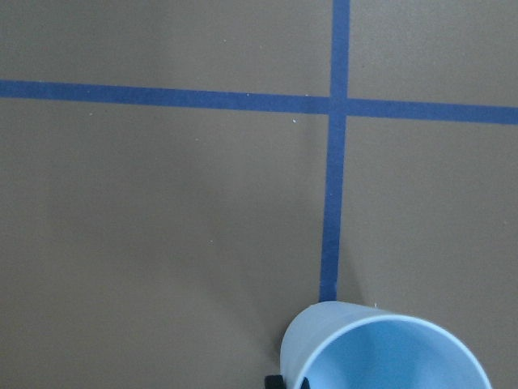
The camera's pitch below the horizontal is 90 deg.
